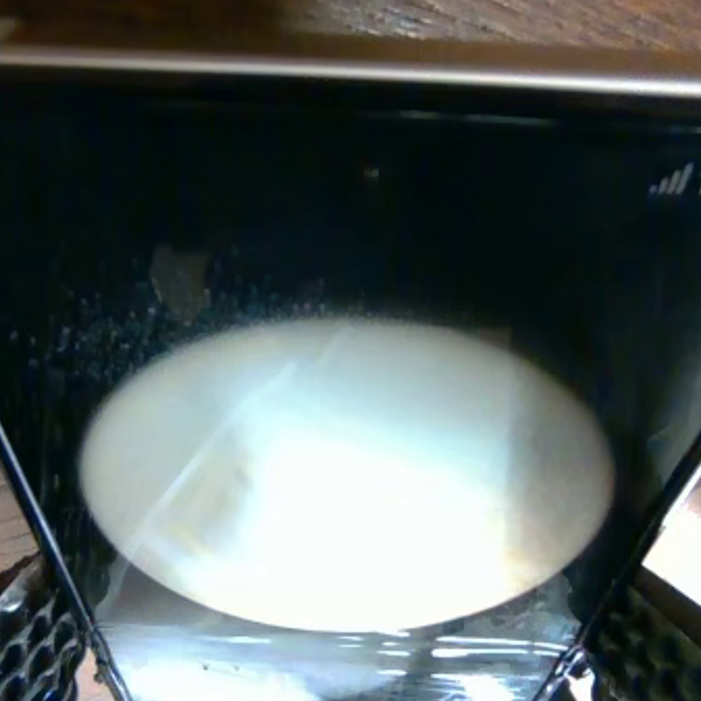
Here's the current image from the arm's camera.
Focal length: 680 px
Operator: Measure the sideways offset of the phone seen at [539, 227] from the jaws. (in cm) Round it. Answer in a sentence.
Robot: Centering the tool tip on the phone seen at [539, 227] calls for a sideways translation of 2 cm right.
